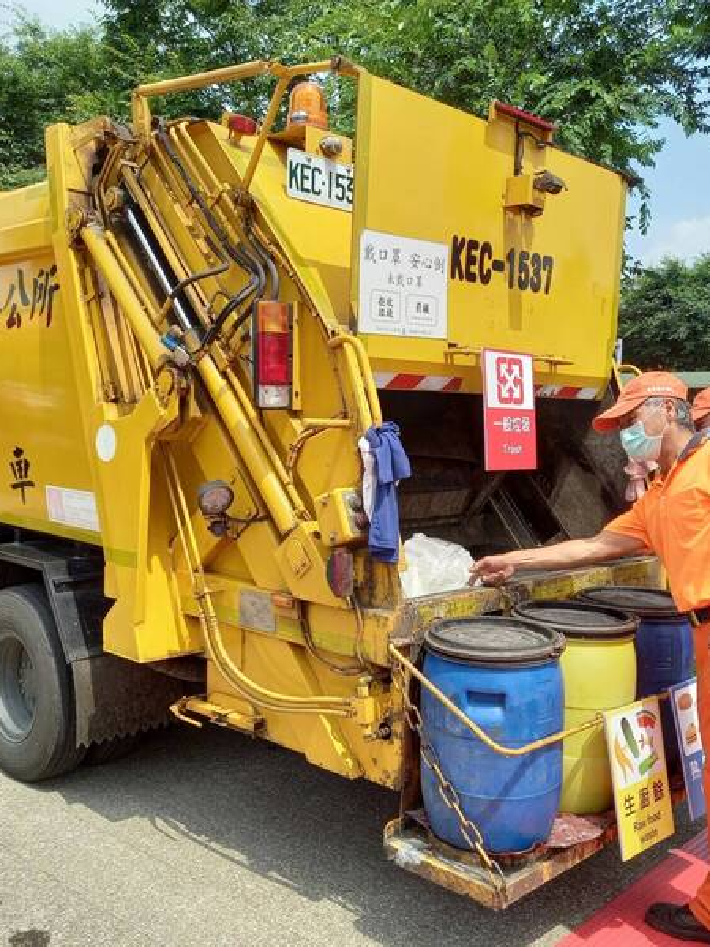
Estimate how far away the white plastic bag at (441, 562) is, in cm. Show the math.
Opposite edges: (400, 564), (473, 564)
Actual size: about 26.7 cm
Apparent size = 473 - 400 = 73 px
Focal length: about 910 px
Depth = focal length * actual size / apparent size = 910 * 26.7 / 73 = 332.8 cm
